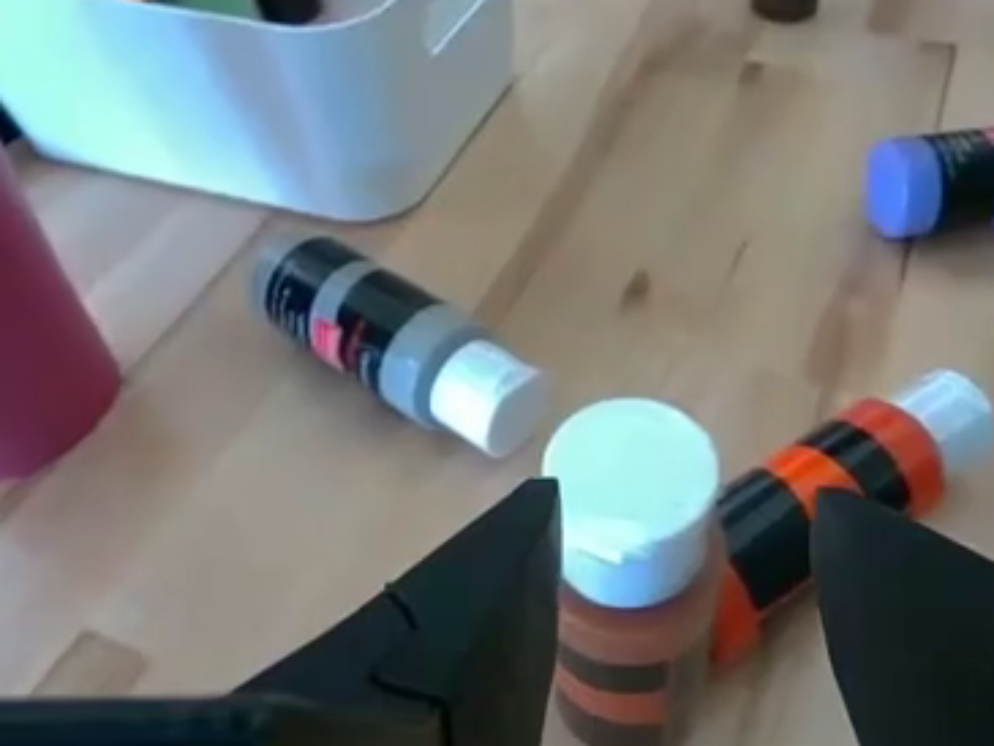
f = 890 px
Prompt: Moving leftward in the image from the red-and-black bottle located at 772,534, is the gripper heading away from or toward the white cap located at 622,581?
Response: toward

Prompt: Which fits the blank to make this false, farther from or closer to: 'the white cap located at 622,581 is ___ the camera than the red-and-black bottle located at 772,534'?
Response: farther from

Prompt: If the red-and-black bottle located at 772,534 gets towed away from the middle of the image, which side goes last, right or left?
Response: left

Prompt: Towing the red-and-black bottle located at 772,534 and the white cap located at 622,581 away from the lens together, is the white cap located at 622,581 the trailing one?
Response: yes

